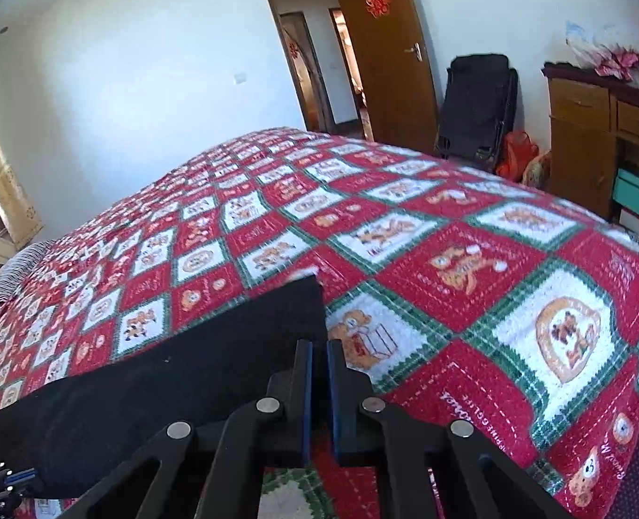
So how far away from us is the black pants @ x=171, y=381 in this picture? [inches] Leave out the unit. 7.3
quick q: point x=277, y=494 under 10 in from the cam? Yes.
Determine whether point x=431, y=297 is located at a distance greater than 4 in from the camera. Yes.
